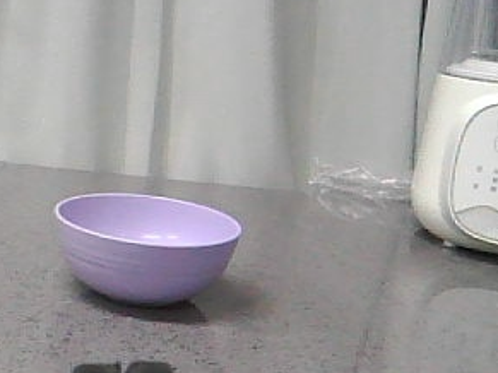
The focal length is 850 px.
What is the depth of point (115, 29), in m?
1.010
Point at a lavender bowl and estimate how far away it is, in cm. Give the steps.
Location: (139, 248)
Edge pixels: (64, 248), (233, 248)
Apparent size = 233 − 64 = 169 px
True size ≈ 11.5 cm
Depth = focal length × true size ÷ apparent size = 850 × 11.5 ÷ 169 = 57.8 cm
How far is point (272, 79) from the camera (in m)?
1.011
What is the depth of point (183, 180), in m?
1.043
